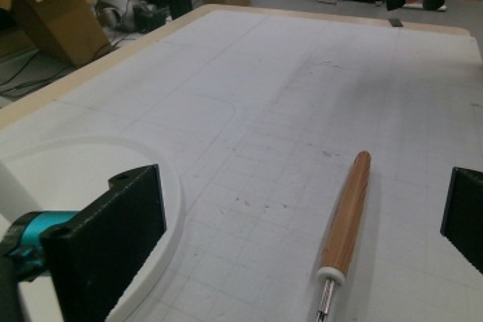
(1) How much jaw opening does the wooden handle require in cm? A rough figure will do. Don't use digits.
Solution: two centimetres
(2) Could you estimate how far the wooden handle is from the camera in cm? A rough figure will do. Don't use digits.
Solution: eighteen centimetres
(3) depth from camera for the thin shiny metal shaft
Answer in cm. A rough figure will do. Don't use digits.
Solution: sixteen centimetres
